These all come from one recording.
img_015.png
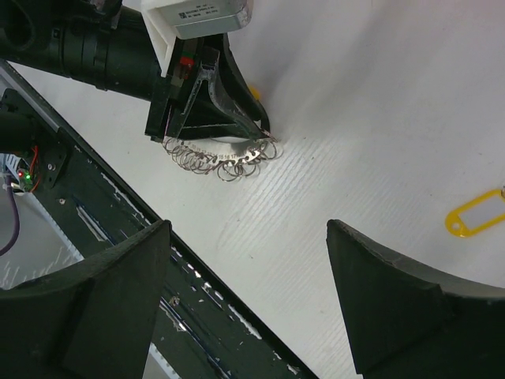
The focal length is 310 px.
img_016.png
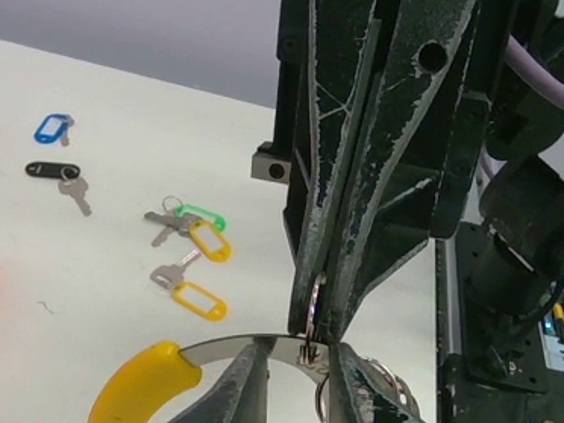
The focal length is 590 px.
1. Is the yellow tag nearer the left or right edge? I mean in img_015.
right
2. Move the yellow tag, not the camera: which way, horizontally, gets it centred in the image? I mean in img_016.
right
